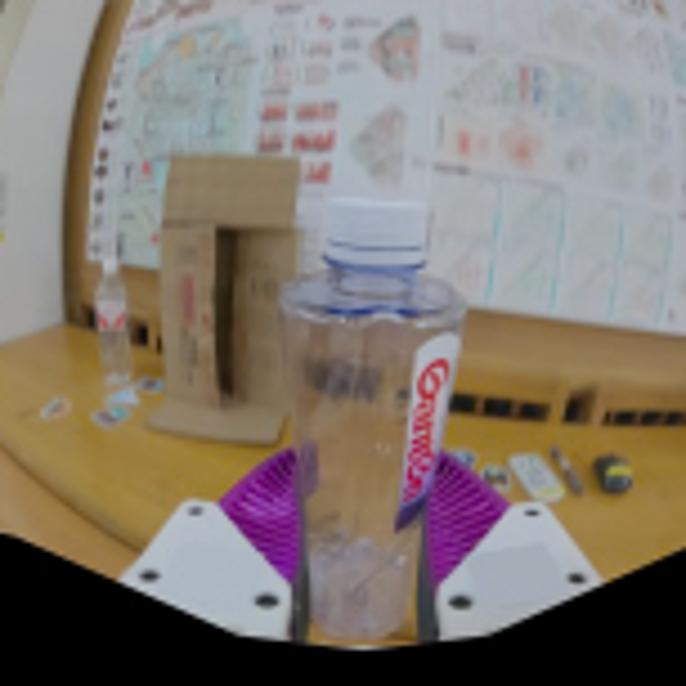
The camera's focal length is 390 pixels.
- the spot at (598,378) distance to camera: 65.6 centimetres
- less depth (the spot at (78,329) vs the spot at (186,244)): The spot at (186,244)
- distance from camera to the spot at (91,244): 85.7 centimetres
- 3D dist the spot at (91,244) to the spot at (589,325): 117.4 centimetres
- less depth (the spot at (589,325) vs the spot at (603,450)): The spot at (603,450)
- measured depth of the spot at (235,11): 60.9 centimetres
